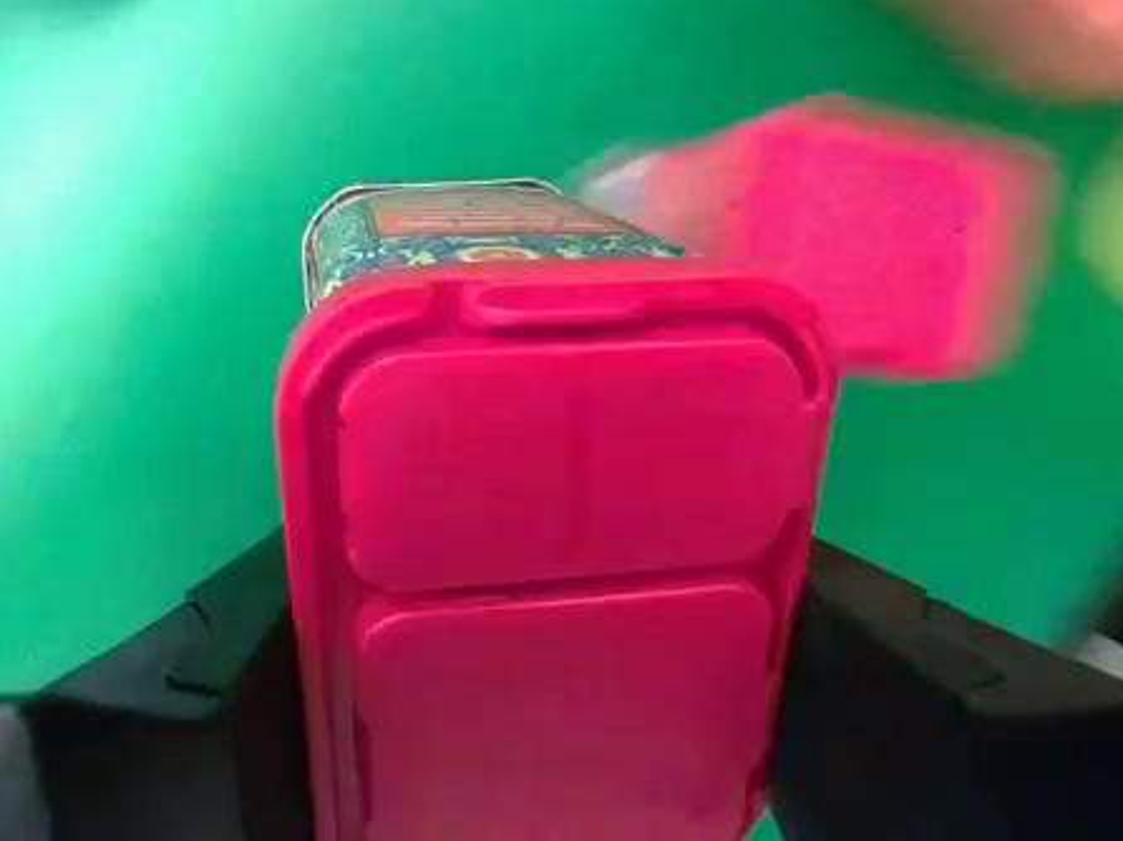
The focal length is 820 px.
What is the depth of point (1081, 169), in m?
0.253
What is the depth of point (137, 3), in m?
0.185
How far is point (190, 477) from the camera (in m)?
0.212
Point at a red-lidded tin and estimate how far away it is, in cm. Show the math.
Position in the image: (550, 540)
Endpoints: (285, 548), (806, 548)
Apparent size = 806 - 285 = 521 px
True size ≈ 4.8 cm
Depth = focal length · true size / apparent size = 820 · 4.8 / 521 = 7.6 cm
